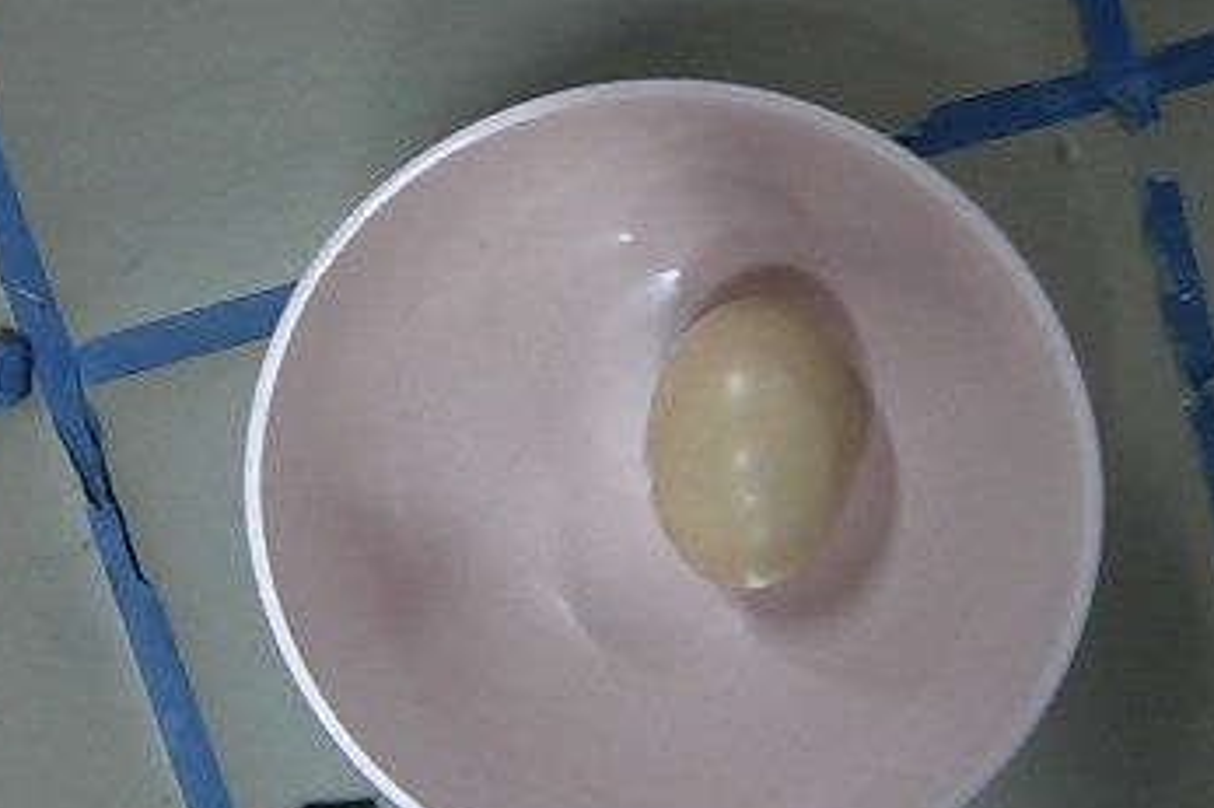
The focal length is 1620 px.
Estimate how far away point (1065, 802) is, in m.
0.36
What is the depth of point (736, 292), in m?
0.34
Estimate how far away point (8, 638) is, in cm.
36.2
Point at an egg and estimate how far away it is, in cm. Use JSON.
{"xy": [757, 421], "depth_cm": 31.1}
